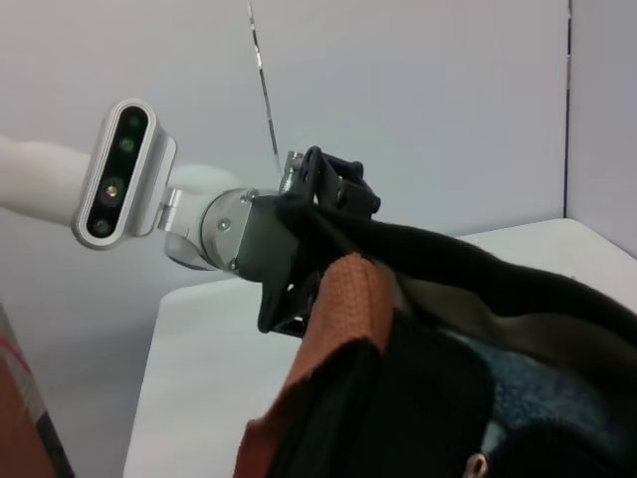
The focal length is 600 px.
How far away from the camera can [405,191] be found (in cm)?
84.9

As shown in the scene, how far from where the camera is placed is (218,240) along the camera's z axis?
1.124 ft

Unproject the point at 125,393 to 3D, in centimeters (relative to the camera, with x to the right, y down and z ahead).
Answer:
(-29.5, 22.7, 89.8)

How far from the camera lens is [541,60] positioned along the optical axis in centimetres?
80.6

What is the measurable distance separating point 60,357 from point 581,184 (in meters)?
0.768

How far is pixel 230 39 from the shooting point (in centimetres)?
73.0

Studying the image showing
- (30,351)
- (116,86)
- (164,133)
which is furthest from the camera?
(30,351)

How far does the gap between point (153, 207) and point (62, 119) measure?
0.439 metres

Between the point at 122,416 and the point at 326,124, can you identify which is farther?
the point at 122,416

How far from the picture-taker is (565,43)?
800 mm

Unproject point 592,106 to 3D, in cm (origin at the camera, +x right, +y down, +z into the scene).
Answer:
(34.6, -17.4, 78.7)

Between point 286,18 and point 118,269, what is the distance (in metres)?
0.394

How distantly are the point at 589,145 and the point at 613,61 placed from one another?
0.118 meters

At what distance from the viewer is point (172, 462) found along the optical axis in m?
0.528

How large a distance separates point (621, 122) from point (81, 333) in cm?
75.8

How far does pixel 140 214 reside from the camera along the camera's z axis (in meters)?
0.365

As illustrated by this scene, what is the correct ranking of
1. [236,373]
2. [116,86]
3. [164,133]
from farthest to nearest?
[116,86]
[236,373]
[164,133]

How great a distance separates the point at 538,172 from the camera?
87.0cm

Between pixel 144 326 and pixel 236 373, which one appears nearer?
pixel 236 373

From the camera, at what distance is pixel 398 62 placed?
2.547 ft

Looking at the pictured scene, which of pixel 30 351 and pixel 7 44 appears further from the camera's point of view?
pixel 30 351

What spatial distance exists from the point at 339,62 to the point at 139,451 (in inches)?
19.84

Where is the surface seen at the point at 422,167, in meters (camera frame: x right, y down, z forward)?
(0.135, -0.101, 0.839)
